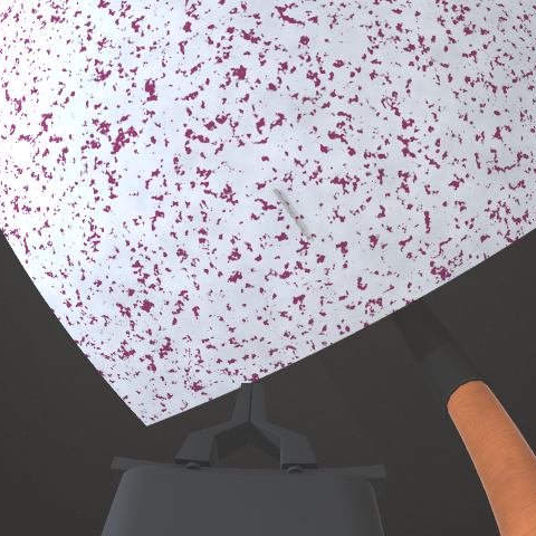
How much lateral travel brings the tool tip in line with the drill bit in centimetres? Digits only. Count left as positive.
-2.7
How much lateral travel brings the tool tip in line with the point at [94, 313] in centimetres? Digits only. Positive means left.
+25.5
How much lateral travel brings the tool tip in line with the point at [107, 60] in centimetres? Digits only. Count left as positive.
+20.1
How much lateral travel brings the tool tip in line with the point at [367, 315] in centimetres? Digits only. Count left as positive.
-13.3
Measured only along the gripper's pointing direction, how far away from the fingertips is the drill bit in centimetres? Digits only.
29.0
Would the point at [107, 60] remain out ahead of the end effector after it moves 18 centimeters forward? Return a boolean.
true
